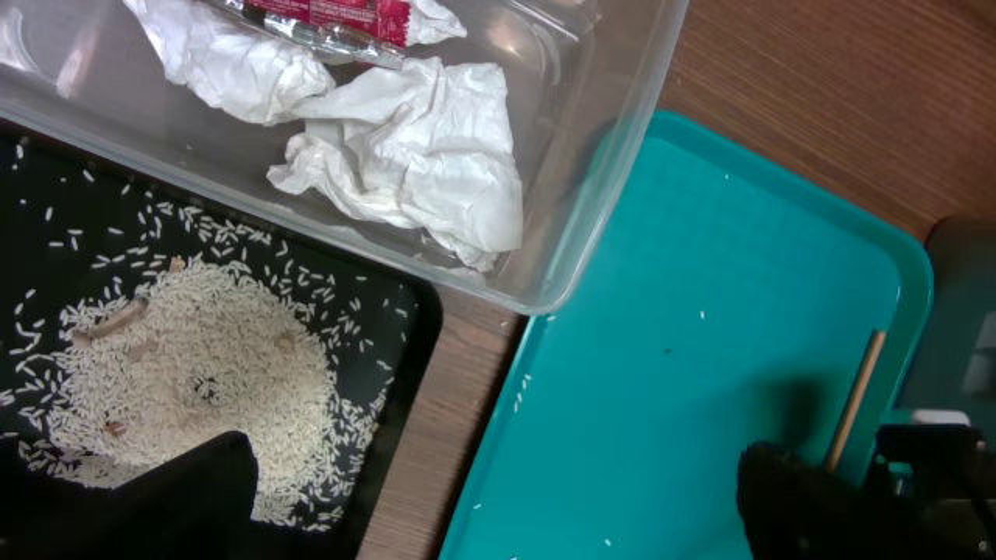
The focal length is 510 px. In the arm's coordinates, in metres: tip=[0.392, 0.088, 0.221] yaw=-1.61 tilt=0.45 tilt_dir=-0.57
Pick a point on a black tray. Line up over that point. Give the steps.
Black tray: pixel (42, 179)
Going straight down, the gripper lands at: (410, 309)
Error right in the image ≈ -0.190 m
Error up in the image ≈ 0.073 m
Image right, in the arm's axes = (cos(yaw), sin(yaw)) = (cos(-1.61), sin(-1.61)) = (-0.039, -0.999)
Image up, in the arm's axes = (-sin(yaw), cos(yaw)) = (0.999, -0.039)
Move = error right · image right + error up · image up = -0.190 · (-0.039, -0.999) + 0.073 · (0.999, -0.039) = (0.080, 0.187) m
Target = tip + move = (0.392, 0.088) + (0.080, 0.187) = (0.472, 0.275) m
Distance to move = √(0.080² + 0.187²) = 0.203 m
Lined up before moving (within 0.02 m)? 0.203 ≥ 0.02, so no
